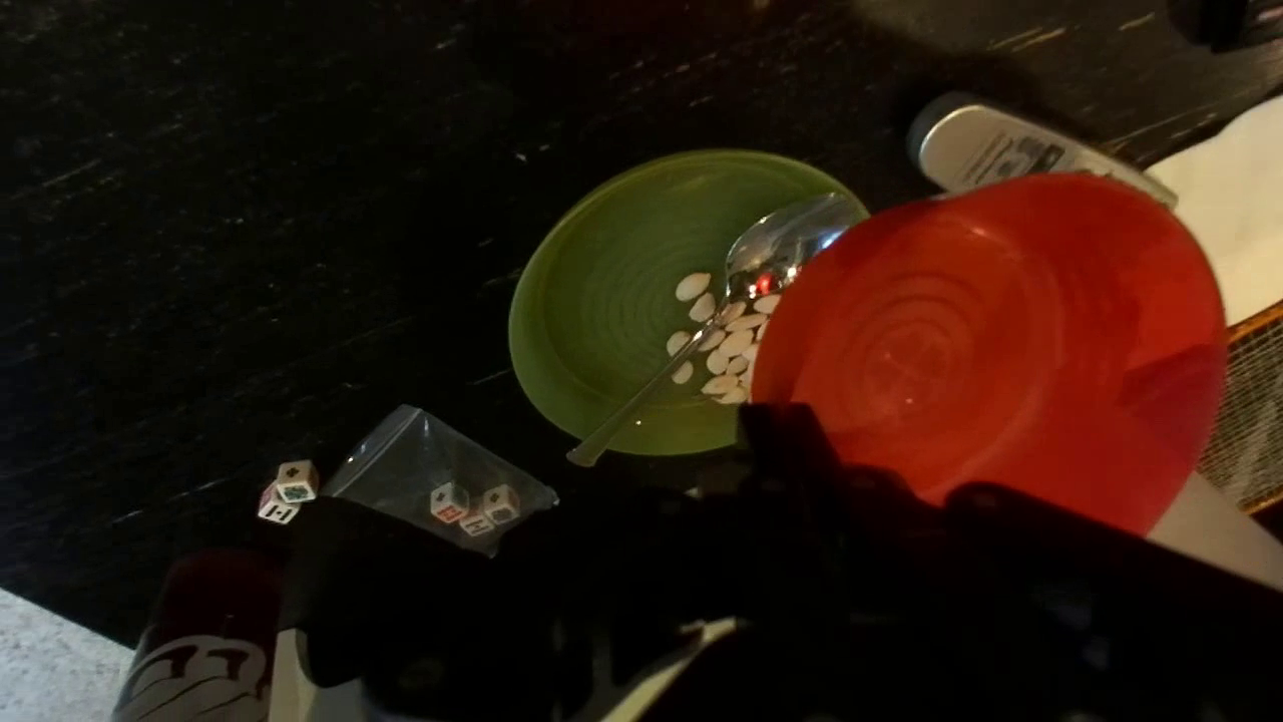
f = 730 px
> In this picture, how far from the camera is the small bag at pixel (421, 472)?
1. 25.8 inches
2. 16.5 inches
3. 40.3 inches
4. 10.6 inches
2.
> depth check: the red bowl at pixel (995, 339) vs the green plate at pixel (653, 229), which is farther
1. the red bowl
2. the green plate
2.
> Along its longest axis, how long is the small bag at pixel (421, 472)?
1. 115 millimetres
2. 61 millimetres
1.
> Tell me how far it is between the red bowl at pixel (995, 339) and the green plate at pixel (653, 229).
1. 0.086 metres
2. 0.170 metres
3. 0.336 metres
2.
